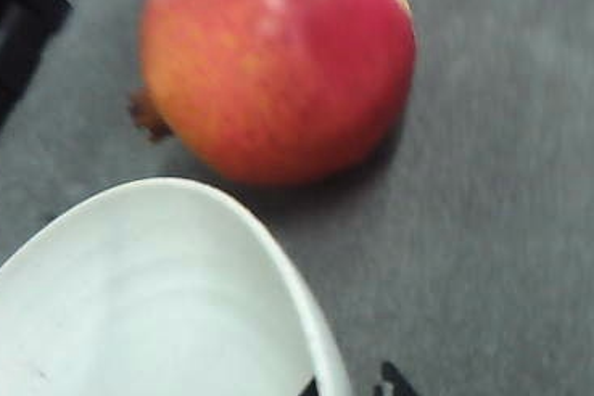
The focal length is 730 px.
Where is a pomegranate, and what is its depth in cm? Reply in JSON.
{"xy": [277, 49], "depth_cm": 18.8}
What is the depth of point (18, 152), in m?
0.307
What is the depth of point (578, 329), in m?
0.192
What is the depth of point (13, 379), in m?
0.216
